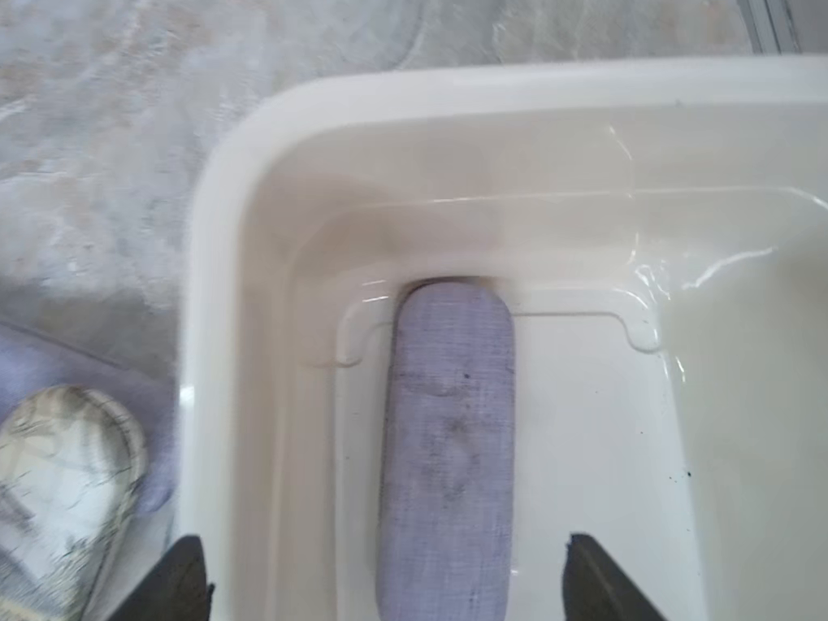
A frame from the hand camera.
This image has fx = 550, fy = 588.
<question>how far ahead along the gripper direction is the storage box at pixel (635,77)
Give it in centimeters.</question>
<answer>About 8.9cm along the axis.</answer>
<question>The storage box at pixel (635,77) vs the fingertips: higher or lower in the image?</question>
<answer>The storage box at pixel (635,77) is higher in the image.</answer>
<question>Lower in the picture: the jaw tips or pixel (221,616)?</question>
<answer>Pixel (221,616) is lower in the picture.</answer>
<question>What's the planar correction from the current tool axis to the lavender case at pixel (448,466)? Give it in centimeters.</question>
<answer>It's 3.1cm right and 11.0cm down in the gripper's frame.</answer>
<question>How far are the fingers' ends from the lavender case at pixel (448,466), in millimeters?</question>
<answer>About 167mm from the lavender case at pixel (448,466).</answer>
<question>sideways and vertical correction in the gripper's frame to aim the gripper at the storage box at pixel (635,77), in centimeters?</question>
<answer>The alignment correction needed for the storage box at pixel (635,77) in the gripper's own frame is 6.8cm right and 6.0cm up.</answer>
